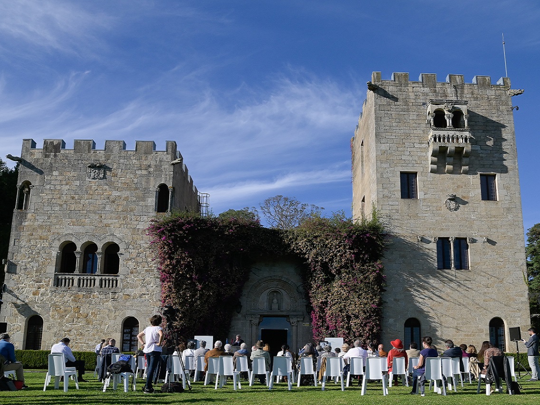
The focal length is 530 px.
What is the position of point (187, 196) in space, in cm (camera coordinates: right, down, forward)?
(-392, -30, 2523)

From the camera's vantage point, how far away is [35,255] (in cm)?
2165

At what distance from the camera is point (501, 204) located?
22161 mm

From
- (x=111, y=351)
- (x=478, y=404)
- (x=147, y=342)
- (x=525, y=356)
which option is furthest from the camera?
(x=525, y=356)

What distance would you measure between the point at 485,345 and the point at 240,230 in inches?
412

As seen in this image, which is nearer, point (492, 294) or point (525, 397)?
point (525, 397)

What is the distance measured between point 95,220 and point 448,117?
50.5 feet

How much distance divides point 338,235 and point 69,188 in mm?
11331

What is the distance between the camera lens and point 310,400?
10268mm

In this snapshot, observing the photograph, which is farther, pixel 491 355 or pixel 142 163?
pixel 142 163

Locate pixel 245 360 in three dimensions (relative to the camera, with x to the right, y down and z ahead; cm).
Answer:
(-59, 382, 1289)

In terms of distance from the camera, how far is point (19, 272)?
70.2 feet

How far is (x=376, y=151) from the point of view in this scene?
2253 centimetres

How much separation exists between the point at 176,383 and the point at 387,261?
38.5ft

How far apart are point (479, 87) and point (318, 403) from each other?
1830 centimetres

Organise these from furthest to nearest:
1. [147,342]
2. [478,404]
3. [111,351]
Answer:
[111,351] → [147,342] → [478,404]

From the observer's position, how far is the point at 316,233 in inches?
861

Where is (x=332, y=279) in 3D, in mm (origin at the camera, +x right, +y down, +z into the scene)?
(2561, 3153, 21684)

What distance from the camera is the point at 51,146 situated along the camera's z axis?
22.8m

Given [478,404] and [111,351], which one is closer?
[478,404]

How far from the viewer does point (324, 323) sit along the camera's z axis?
21093mm

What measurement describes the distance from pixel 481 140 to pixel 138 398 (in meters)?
18.2

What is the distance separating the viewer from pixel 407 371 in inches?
524
